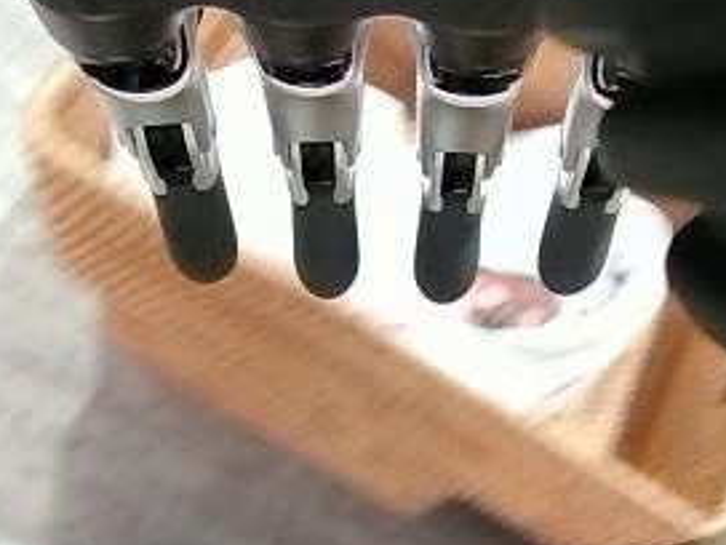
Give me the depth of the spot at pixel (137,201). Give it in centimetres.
36.3
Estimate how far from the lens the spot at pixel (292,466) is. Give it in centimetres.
56.2
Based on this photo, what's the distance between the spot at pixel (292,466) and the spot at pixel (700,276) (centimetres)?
51.5
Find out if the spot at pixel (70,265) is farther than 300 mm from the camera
Yes.
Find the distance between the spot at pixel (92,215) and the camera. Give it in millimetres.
387
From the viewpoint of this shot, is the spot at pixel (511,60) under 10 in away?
Yes.
